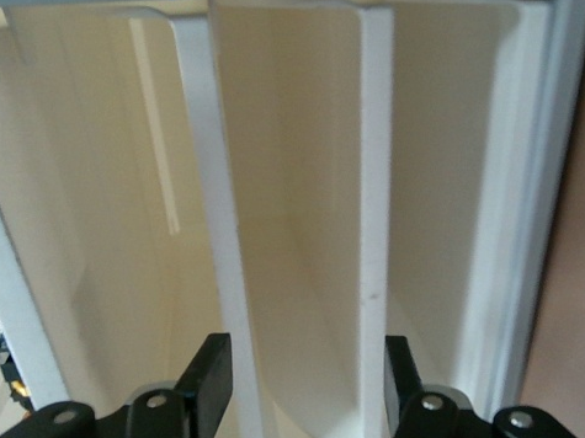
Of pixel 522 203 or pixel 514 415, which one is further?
pixel 522 203

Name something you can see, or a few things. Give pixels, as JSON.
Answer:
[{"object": "drawer", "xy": [307, 204]}]

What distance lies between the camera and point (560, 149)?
202mm

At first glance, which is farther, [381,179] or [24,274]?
[381,179]

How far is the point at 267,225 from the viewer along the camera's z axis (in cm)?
55.4

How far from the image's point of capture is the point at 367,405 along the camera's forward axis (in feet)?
0.869

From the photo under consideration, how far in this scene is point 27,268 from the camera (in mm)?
160

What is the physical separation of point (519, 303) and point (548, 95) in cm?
10.8

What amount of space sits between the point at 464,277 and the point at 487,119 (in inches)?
3.79

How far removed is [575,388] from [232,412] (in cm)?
17.1

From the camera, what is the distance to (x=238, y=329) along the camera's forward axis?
20.7 cm

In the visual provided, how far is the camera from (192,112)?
16.5 cm

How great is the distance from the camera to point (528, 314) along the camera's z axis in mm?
244

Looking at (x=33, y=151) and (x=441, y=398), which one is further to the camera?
(x=33, y=151)

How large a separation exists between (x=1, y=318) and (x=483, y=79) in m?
0.219

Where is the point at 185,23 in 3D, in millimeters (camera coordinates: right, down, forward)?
(-35, -64, 155)

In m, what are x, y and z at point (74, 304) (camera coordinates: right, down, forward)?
(-0.084, 0.033, 0.194)

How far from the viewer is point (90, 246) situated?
0.224 m
